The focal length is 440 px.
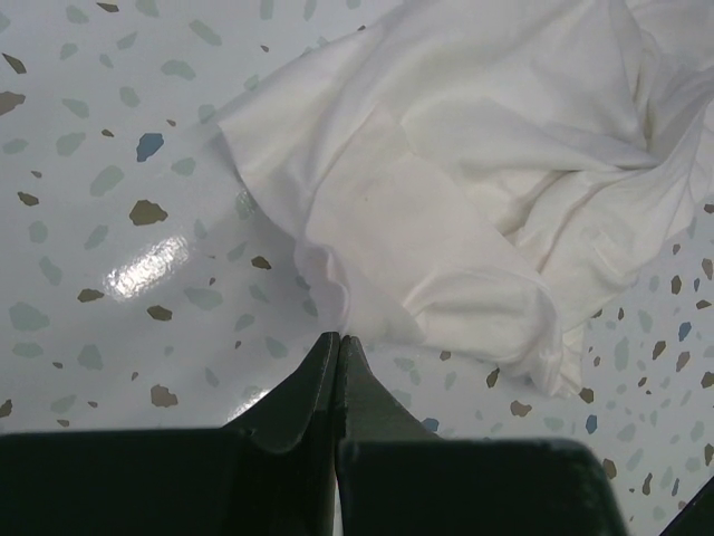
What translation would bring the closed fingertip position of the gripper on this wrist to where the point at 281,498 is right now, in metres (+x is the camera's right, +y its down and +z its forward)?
(-0.002, 0.002, -0.097)

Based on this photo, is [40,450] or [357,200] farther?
[357,200]

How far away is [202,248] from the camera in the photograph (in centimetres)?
26.0

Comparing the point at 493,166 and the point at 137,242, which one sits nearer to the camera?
the point at 137,242

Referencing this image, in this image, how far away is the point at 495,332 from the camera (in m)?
0.284

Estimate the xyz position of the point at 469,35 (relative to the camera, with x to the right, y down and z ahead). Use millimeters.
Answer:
(67, -152, 277)

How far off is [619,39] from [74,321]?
0.399 metres

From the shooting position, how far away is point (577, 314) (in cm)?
30.8

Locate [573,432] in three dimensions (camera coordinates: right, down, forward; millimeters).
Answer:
(169, 130, 347)

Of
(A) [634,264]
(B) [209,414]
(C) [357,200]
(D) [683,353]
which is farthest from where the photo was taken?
(D) [683,353]

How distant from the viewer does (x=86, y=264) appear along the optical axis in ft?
0.796

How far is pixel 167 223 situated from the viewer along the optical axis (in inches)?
9.98

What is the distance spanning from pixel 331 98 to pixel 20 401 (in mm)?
245

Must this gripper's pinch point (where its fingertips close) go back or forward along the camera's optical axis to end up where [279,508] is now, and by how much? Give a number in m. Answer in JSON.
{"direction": "back", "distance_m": 0.095}

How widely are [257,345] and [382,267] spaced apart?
0.094 meters

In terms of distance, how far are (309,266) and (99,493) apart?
0.197 m

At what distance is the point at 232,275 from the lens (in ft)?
0.872

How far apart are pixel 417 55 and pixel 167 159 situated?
6.37 inches

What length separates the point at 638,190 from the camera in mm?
285

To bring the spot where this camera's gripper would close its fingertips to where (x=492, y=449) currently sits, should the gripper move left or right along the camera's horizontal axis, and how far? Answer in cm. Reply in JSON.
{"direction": "right", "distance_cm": 1.8}

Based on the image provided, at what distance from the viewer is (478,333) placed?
0.282 metres

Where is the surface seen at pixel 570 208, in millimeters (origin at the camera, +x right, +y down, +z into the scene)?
(135, -41, 283)

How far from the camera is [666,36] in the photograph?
341 mm

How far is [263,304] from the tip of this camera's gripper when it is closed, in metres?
0.135

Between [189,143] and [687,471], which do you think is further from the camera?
[687,471]

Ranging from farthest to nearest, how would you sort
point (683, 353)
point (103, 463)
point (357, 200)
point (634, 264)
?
point (683, 353) > point (634, 264) > point (357, 200) > point (103, 463)

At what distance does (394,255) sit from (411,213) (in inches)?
1.05
